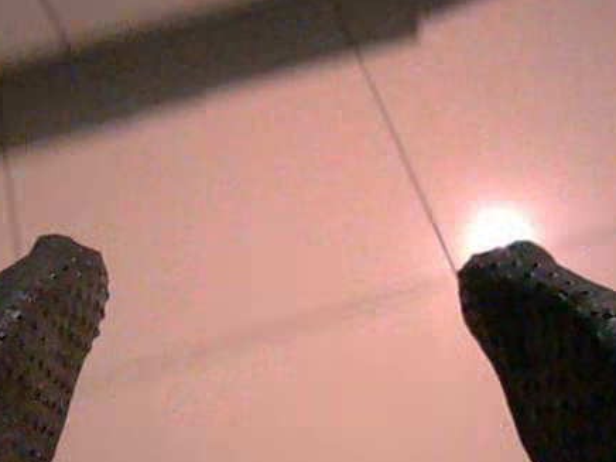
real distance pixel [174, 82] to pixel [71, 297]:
0.84 m
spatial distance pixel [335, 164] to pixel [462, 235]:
0.20 m
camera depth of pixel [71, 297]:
0.08 m
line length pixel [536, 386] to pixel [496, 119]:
0.84 m
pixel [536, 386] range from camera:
0.09 m
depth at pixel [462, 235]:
0.81 m
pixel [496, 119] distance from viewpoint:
0.87 m
